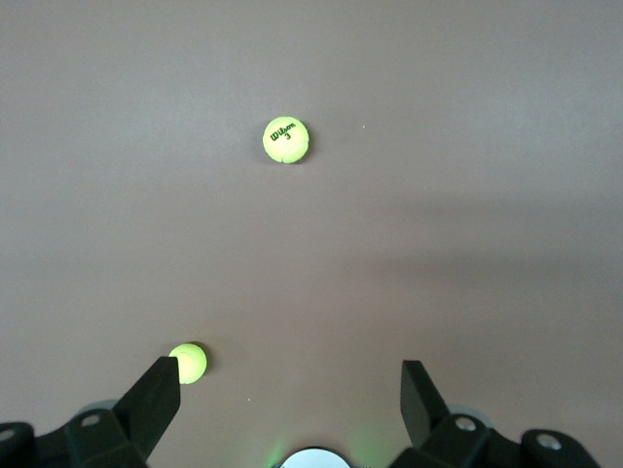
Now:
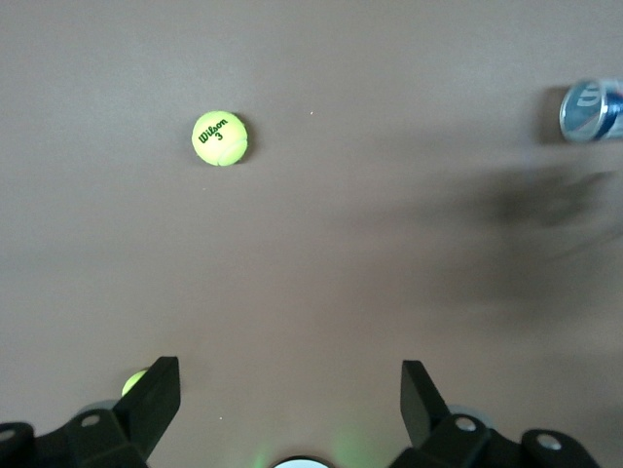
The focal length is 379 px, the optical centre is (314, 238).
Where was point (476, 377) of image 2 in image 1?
[491, 385]
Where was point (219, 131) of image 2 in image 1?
[288, 131]
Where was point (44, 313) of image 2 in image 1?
[107, 281]
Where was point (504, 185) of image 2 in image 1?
[527, 204]
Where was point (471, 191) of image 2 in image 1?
[497, 207]
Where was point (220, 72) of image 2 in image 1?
[291, 86]
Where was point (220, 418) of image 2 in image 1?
[247, 399]
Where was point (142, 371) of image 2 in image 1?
[185, 344]
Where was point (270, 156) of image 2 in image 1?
[324, 160]
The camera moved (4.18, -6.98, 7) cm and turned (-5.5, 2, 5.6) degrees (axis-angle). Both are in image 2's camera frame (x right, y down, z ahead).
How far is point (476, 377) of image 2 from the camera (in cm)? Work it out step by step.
Same point in image 1: (491, 385)
Lens distortion: small
With the camera's turn undone = (491, 385) rotated by (5.5, -2, -5.6) degrees = (481, 326)
Disparity in y = 326 - 377 = -51 px
Pixels from centre = 326 - 238 = 88 px
Depth = (focal length · move down - pixels from centre · move ahead) / disparity = (379 · (-6.98) - 88 · 7) / (-51) = (-2645.42 - 616) / (-51) = -3261.42 / (-51) = 63.9 cm
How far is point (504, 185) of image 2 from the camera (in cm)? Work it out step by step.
Same point in image 1: (527, 204)
Lens distortion: small
With the camera's turn undone = (527, 204) rotated by (5.5, -2, -5.6) degrees = (507, 148)
Disparity in y = 148 - 185 = -37 px
Pixels from centre = 148 - 238 = -90 px
Depth = (focal length · move down - pixels from centre · move ahead) / disparity = (379 · (-6.98) - (-90) · 7) / (-37) = (-2645.42 - (-630)) / (-37) = -2015.42 / (-37) = 54.5 cm
